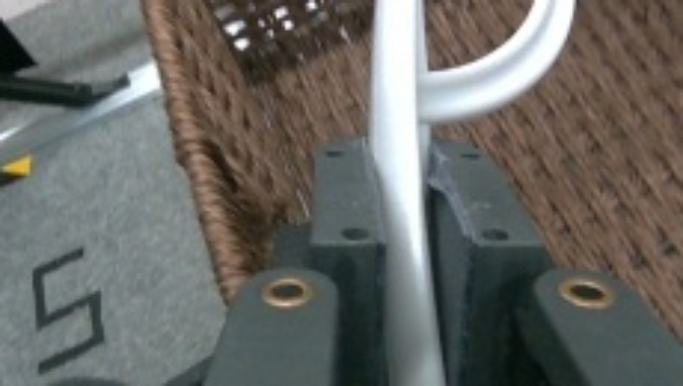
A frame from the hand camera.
nearer to lens (the spot at column 129, row 93 / the wicker basket at pixel column 636, row 132) ... The wicker basket at pixel column 636, row 132
the spot at column 144, row 37 depth ... 138.1 cm
the spot at column 663, row 239 z distance from camera ... 24.1 cm
the spot at column 663, row 31 camera distance ... 27.9 cm
depth at the spot at column 402, row 200 ... 9.2 cm
